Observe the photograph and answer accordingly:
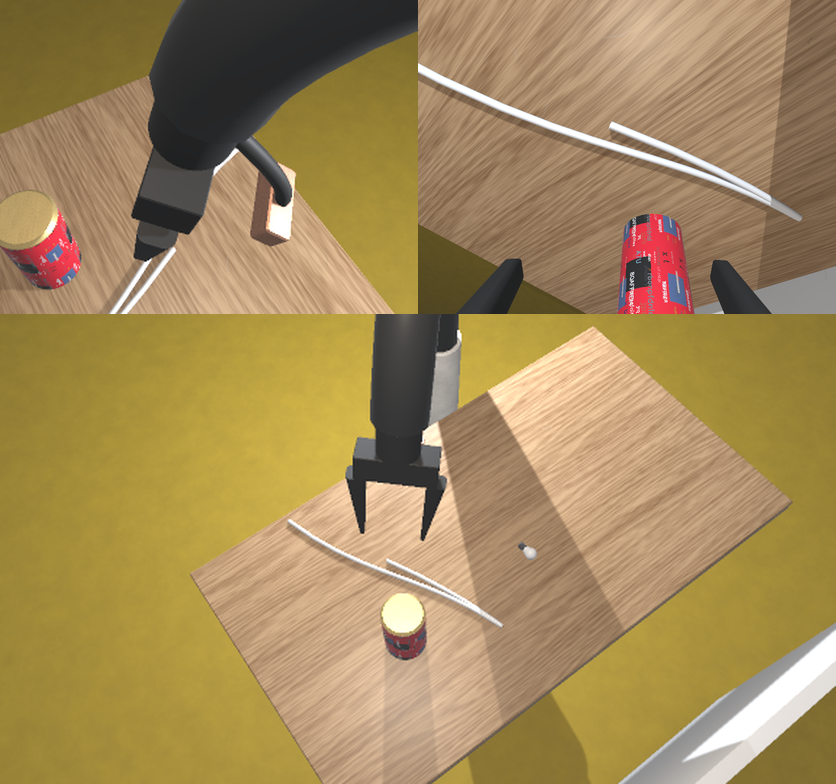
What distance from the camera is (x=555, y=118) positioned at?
0.204m

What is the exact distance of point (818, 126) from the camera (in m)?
0.194

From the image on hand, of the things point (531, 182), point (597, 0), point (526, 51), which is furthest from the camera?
point (531, 182)

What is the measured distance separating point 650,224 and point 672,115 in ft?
0.376

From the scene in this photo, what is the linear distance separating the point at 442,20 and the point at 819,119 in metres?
0.291

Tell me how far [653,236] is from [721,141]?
0.361ft

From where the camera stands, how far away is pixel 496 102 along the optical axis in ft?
0.632

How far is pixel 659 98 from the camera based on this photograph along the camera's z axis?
0.188 meters

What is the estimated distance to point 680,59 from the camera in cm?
17.1

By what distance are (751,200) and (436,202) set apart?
343 mm

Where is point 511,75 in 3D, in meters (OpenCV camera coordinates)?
(-0.089, -0.063, 0.185)

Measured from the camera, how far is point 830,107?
0.184 m

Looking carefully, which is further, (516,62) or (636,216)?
(636,216)

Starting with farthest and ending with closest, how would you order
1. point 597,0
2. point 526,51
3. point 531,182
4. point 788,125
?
point 531,182 → point 788,125 → point 526,51 → point 597,0

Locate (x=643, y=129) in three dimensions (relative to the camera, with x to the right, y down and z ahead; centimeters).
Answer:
(1.4, -2.3, 20.5)

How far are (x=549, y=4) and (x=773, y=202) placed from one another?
0.838ft

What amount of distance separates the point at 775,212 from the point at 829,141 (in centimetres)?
8.8

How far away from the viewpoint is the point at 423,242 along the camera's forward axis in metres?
1.672

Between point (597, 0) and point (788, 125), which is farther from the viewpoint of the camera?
point (788, 125)

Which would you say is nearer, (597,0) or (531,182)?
(597,0)

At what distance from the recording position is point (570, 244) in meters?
0.302

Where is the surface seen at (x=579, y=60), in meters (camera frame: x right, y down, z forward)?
(-0.035, -0.071, 0.175)

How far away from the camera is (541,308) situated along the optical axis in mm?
2157
